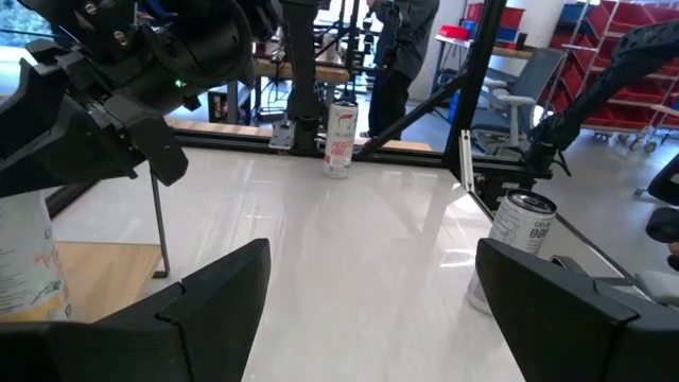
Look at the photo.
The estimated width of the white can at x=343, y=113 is 6 cm.
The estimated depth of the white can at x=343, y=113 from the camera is 69 cm.
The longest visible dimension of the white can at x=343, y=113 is 17 cm.
